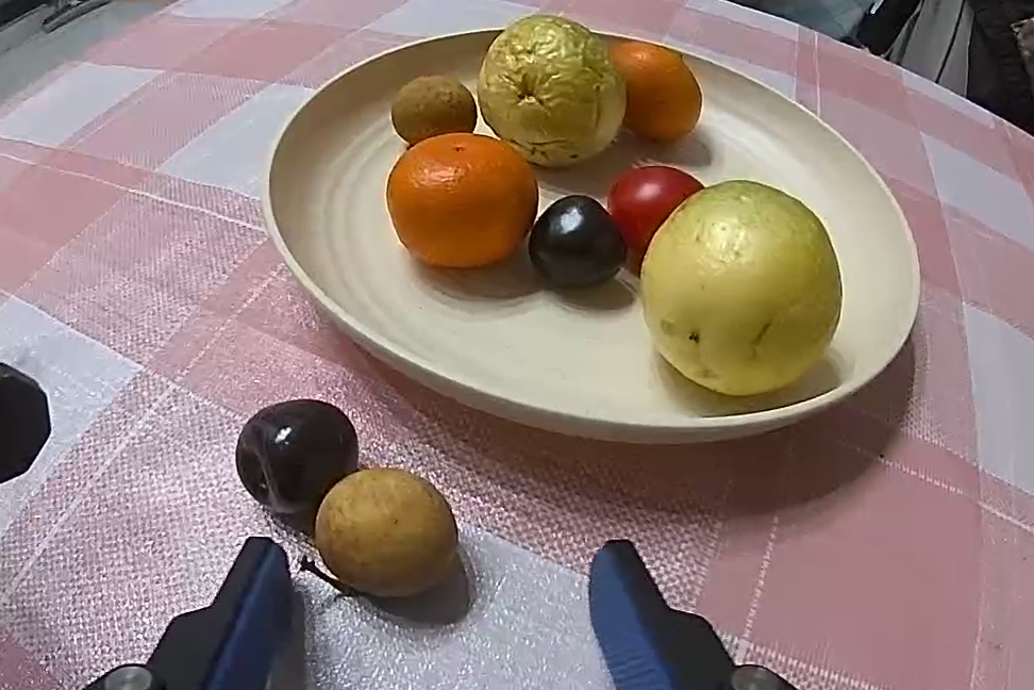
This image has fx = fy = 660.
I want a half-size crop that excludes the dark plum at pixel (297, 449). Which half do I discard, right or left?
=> left
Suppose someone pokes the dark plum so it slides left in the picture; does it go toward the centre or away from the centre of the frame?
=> away from the centre
